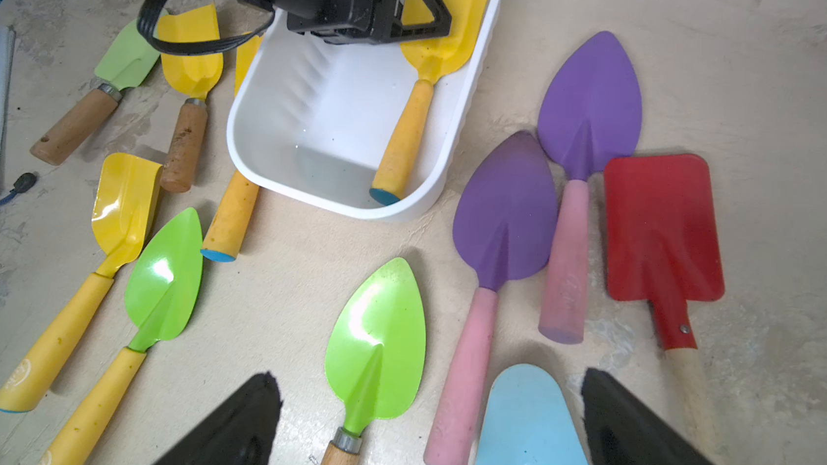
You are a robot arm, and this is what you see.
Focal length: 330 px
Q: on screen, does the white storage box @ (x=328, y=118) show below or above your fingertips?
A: The white storage box @ (x=328, y=118) appears above the fingertips in the photo.
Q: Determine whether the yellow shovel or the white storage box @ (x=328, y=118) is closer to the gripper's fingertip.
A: Should be the yellow shovel.
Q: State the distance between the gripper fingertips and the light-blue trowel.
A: I estimate 15.8 cm.
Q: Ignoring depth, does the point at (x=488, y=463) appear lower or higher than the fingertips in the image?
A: The point at (x=488, y=463) is lower in the image.
